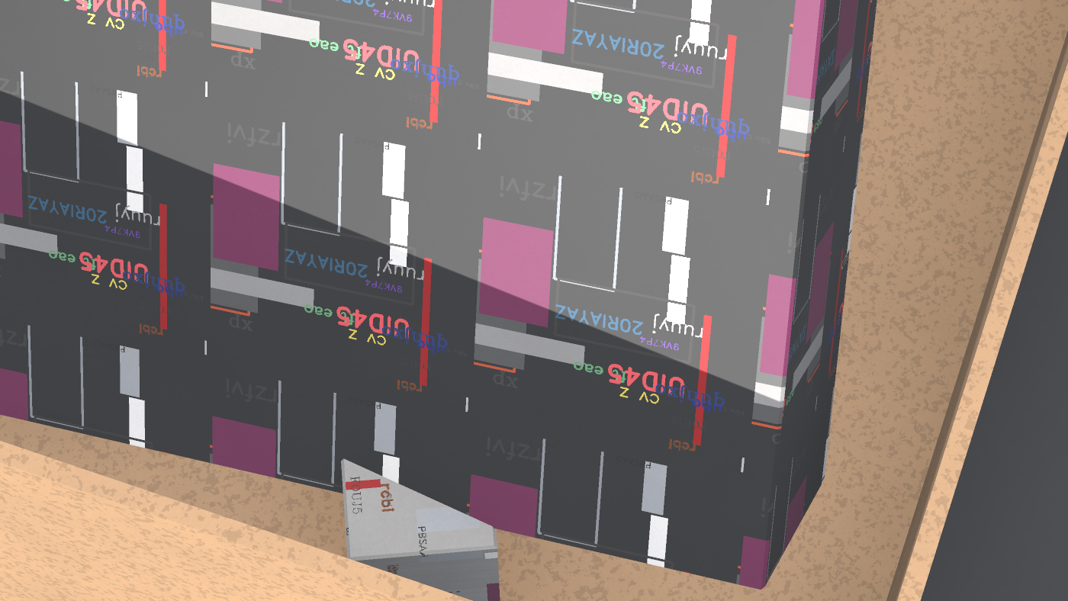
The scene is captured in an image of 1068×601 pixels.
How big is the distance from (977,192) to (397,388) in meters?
0.221

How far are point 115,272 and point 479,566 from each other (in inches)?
4.75

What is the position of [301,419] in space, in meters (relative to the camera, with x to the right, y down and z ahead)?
(-0.060, 0.031, 0.768)

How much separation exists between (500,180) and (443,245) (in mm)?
24

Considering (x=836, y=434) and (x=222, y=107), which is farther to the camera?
(x=836, y=434)

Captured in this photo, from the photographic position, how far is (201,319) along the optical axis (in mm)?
766

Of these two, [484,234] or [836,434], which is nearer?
[484,234]

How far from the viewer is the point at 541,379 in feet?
2.424

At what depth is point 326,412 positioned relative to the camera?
76.5 cm

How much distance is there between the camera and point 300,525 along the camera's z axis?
2.790ft

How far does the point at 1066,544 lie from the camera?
0.851 metres

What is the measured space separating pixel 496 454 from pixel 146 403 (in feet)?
0.322

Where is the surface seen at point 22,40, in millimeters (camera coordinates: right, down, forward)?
(-128, -65, 750)

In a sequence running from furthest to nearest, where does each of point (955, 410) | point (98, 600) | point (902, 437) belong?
point (902, 437), point (98, 600), point (955, 410)

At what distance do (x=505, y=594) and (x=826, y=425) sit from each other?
117 millimetres

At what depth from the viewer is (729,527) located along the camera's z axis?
738mm

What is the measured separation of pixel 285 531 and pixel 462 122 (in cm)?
18.0

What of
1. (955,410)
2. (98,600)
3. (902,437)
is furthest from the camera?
(902,437)

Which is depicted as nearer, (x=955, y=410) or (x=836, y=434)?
(x=955, y=410)

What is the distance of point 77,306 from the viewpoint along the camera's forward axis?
0.778 meters

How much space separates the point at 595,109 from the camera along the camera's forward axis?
70.3 cm

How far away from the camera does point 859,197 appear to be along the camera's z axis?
889 millimetres

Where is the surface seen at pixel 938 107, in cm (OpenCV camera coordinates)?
(12.2, -5.8, 90.0)
